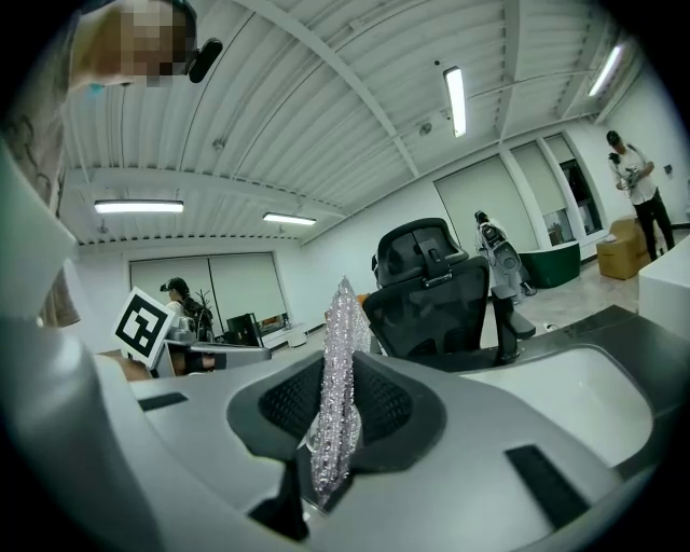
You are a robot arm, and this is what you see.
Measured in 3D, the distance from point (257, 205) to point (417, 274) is 10.2 ft.
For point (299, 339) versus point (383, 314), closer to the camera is point (383, 314).
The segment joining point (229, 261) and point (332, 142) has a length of 11.2 ft.
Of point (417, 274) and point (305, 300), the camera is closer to point (417, 274).
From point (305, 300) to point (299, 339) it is 4.1 ft.
